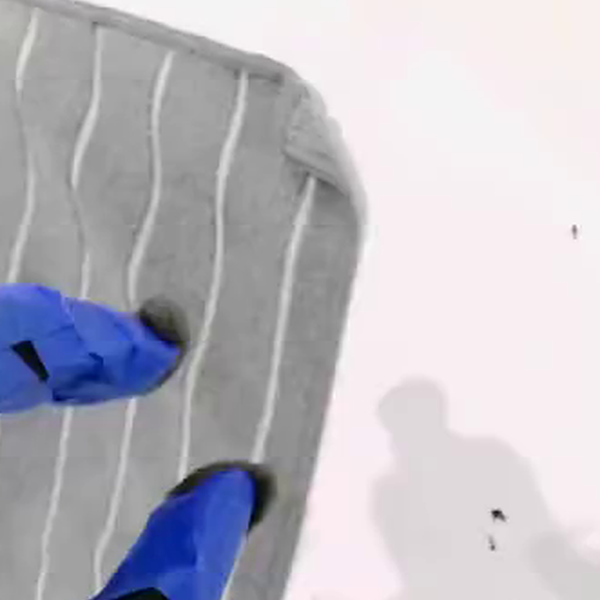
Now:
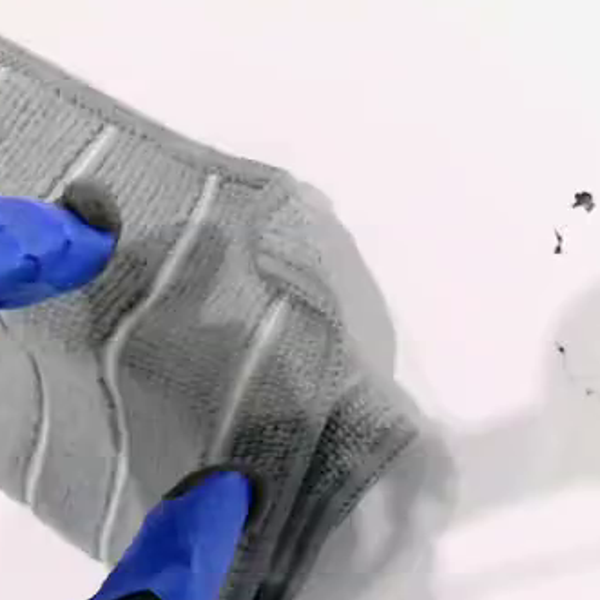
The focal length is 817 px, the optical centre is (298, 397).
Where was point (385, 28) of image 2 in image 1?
[366, 456]
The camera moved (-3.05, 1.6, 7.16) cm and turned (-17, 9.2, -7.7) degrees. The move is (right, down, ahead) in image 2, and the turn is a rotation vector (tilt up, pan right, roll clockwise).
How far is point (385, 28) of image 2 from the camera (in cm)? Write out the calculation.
Same point in image 1: (366, 456)
Lens distortion: small
With the camera's turn undone = (366, 456) rotated by (17, -9.2, 7.7) degrees = (242, 210)
Parallax in y = 210 - 28 = 182 px
Pixels from centre = 210 - 397 = -187 px
Depth = (focal length * move down - pixels from centre * move ahead) / parallax = (817 * 1.6 - (-187) * 7.16) / 182 = (1307.2 - (-1338.92)) / 182 = 2646.12 / 182 = 14.5 cm
